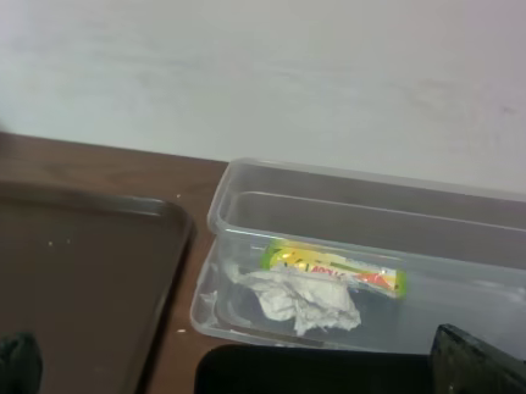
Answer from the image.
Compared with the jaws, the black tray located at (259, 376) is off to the right.
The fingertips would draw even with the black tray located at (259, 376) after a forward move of 14 centimetres.
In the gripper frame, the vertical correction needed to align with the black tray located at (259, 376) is 15 centimetres down.
